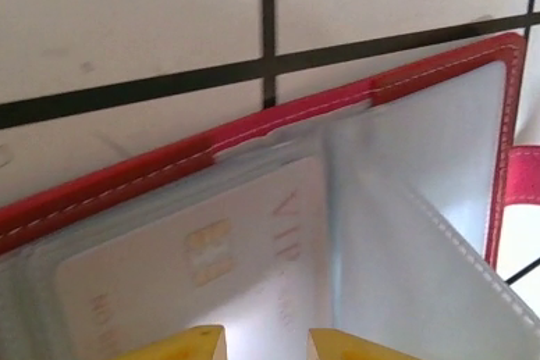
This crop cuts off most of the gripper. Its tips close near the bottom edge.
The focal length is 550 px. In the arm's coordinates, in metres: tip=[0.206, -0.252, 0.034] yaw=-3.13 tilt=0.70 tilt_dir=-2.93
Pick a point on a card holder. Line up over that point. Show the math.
Card holder: at (430, 121)
Spot straight below the gripper: (210, 307)
Offset right in the image ≈ 0.069 m
Offset up in the image ≈ 0.025 m
Image right, in the arm's axes = (cos(yaw), sin(yaw)) = (cos(-3.13), sin(-3.13)) = (-1.000, -0.012)
Image up, in the arm's axes = (-sin(yaw), cos(yaw)) = (0.012, -1.000)
Move = offset right · image right + offset up · image up = 0.069 · (-1.000, -0.012) + 0.025 · (0.012, -1.000) = (-0.069, -0.026) m
Goal = tip + move = (0.206, -0.252) + (-0.069, -0.026) = (0.137, -0.278) m
Distance to move = √((-0.069)² + (-0.026)²) = 0.074 m
Lined up before moving (within 0.02 m)? 0.074 ≥ 0.02, so no
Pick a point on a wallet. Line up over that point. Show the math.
Wallet: at (343, 206)
Spot straight below the gripper: (210, 307)
Offset right in the image ≈ 0.037 m
Offset up in the image ≈ 0.011 m
Image right, in the arm's axes = (cos(yaw), sin(yaw)) = (cos(-3.13), sin(-3.13)) = (-1.000, -0.012)
Image up, in the arm's axes = (-sin(yaw), cos(yaw)) = (0.012, -1.000)
Move = offset right · image right + offset up · image up = 0.037 · (-1.000, -0.012) + 0.011 · (0.012, -1.000) = (-0.037, -0.011) m
Goal = tip + move = (0.206, -0.252) + (-0.037, -0.011) = (0.169, -0.263) m
Distance to move = √((-0.037)² + (-0.011)²) = 0.039 m
Lined up before moving (within 0.02 m)? 0.039 ≥ 0.02, so no
